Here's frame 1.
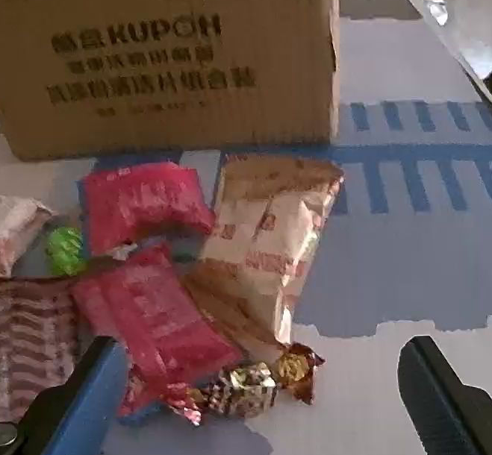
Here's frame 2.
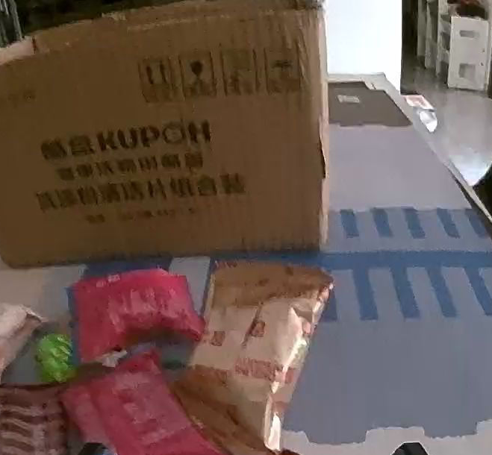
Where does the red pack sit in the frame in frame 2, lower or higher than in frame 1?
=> lower
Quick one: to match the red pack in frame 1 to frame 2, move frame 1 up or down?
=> down
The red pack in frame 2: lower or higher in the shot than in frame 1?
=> lower
